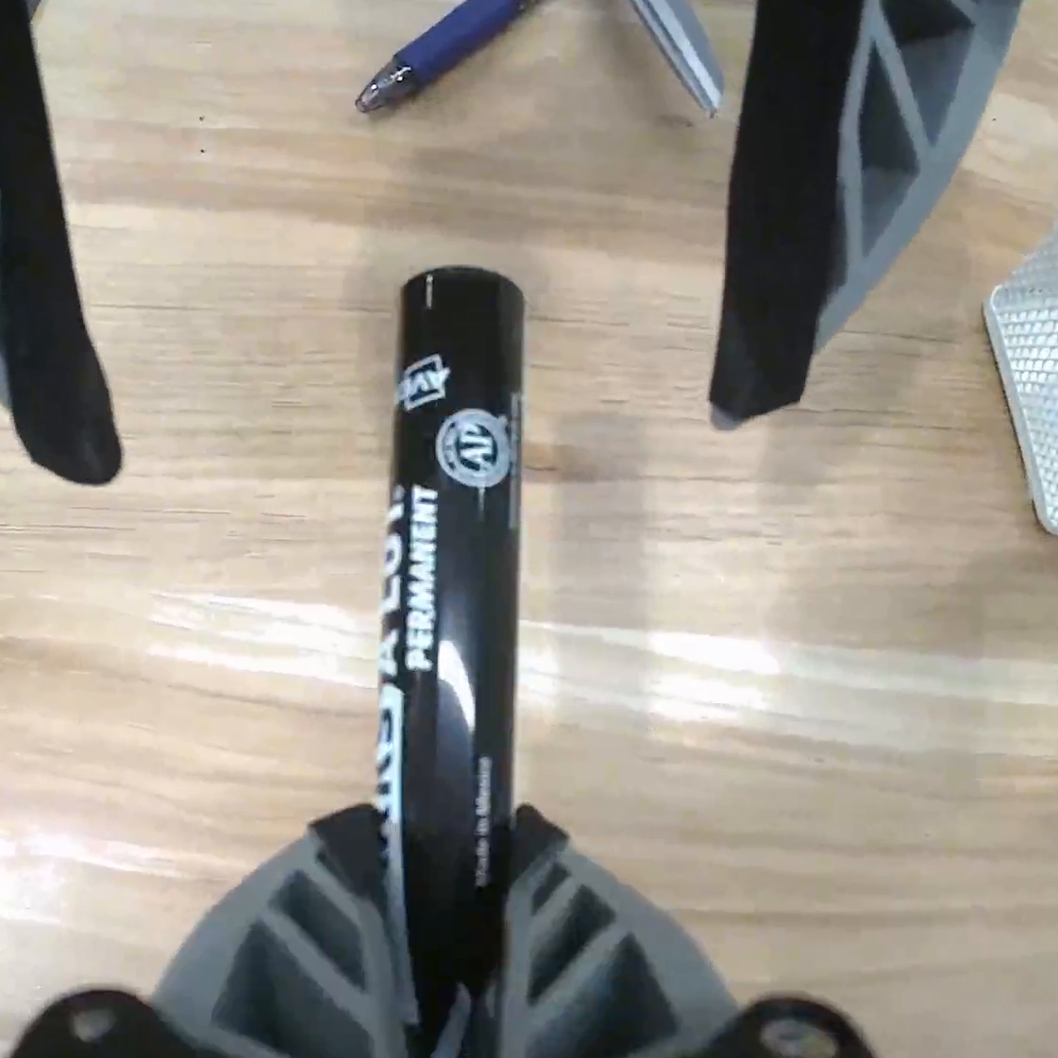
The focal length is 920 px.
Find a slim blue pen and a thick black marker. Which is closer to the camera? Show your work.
Slim blue pen: pixel (498, 3), depth ≈ 23.1 cm
Thick black marker: pixel (448, 601), depth ≈ 11.6 cm
Comparison: 11.6 < 23.1
Closer to the camera: thick black marker
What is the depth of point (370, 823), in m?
0.112
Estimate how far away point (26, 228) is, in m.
0.092
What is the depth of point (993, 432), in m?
0.228
